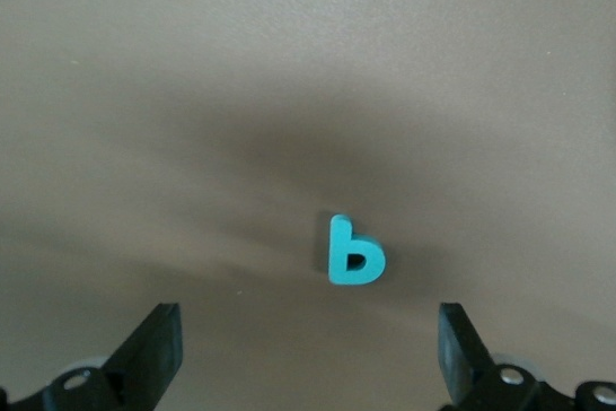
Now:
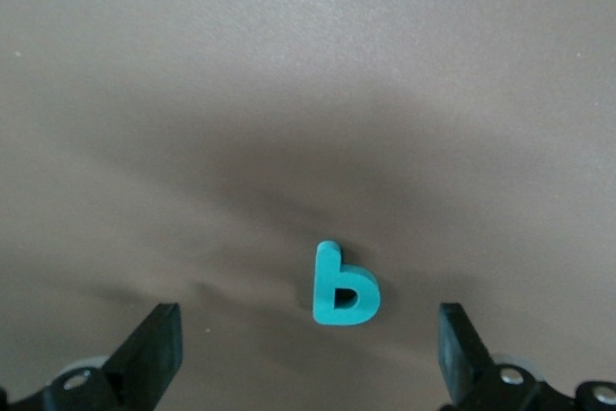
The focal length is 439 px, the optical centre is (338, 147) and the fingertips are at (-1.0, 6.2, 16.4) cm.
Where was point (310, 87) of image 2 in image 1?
[322, 84]
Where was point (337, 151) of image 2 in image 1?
[345, 137]
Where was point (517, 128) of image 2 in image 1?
[497, 115]
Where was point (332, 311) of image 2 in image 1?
[345, 272]
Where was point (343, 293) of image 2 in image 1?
[354, 258]
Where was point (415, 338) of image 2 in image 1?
[417, 295]
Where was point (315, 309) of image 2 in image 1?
[330, 272]
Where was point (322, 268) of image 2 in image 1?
[335, 237]
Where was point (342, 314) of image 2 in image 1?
[354, 275]
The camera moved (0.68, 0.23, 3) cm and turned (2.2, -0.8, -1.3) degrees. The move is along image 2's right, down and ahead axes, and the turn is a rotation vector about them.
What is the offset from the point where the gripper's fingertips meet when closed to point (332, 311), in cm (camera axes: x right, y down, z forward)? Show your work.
Match in image 1: (345, 272)
Lens distortion: small
Without the rotation = (345, 272) rotated by (-2.2, 0.8, 1.3) degrees = (348, 291)
Shift in y = 291 - 311 = -20 px
Pixels from centre = 291 - 147 = 144 px
Depth = (focal length · move down - pixels from centre · move ahead) / shift = (439 · 0.23 - 144 · 3) / (-20) = (100.97 - 432) / (-20) = -331.03 / (-20) = 16.6 cm
Right of the camera = (x - centre x) · depth / focal length = (332 - 338) · 16.6 / 439 = -0.2 cm
Down from the camera = (y - centre y) · depth / focal length = (311 - 147) · 16.6 / 439 = 6.2 cm
From the fingertips = (right, down, depth) - fingertips = (-0.2, 6.2, 16.6) - (-1.0, 6.2, 16.4) = (0.8, 0.0, 0.2) cm
Would the fingertips close on that exact spot? yes
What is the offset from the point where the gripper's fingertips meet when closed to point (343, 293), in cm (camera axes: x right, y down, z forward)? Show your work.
Match in image 1: (354, 258)
Lens distortion: small
Without the rotation = (354, 258) rotated by (-2.2, 0.8, 1.3) degrees = (358, 277)
Shift in y = 277 - 293 = -16 px
Pixels from centre = 277 - 147 = 130 px
Depth = (focal length · move down - pixels from centre · move ahead) / shift = (439 · 0.23 - 130 · 3) / (-16) = (100.97 - 390) / (-16) = -289.03 / (-16) = 18.1 cm
Right of the camera = (x - centre x) · depth / focal length = (343 - 338) · 18.1 / 439 = 0.2 cm
Down from the camera = (y - centre y) · depth / focal length = (293 - 147) · 18.1 / 439 = 6.0 cm
From the fingertips = (right, down, depth) - fingertips = (0.2, 6.0, 18.1) - (-1.0, 6.2, 16.4) = (1.2, -0.2, 1.7) cm
Would the fingertips close on that exact spot? no
